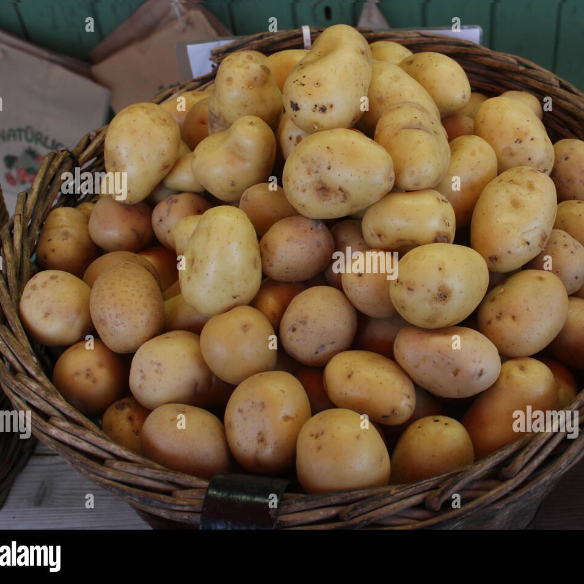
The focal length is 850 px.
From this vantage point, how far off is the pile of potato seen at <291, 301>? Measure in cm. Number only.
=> 61.7
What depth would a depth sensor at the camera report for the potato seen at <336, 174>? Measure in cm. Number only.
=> 56.6
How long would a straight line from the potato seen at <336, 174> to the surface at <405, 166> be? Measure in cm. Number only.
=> 5.0
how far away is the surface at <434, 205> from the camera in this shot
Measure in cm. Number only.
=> 58.1
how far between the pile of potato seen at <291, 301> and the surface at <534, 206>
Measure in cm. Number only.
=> 18.5
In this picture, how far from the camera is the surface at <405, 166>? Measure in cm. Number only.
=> 58.2
